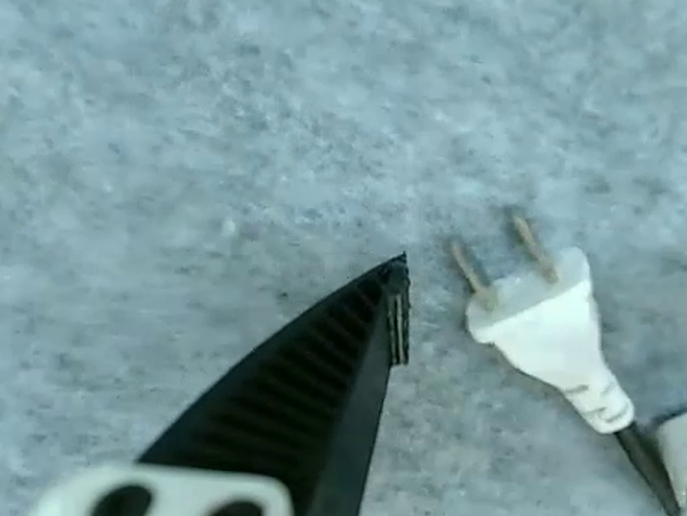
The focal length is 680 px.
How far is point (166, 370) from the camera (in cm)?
15.1
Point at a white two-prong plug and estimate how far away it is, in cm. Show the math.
Position in the image: (537, 313)
Opposite edges: (491, 344), (598, 311)
Apparent size = √((598 − 491)² + (344 − 311)²) = 112 px
Real size ≈ 2.1 cm
Depth = focal length × real size / apparent size = 680 × 2.1 / 112 = 12.8 cm
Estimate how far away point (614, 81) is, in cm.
10.9
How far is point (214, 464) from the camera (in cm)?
8.2
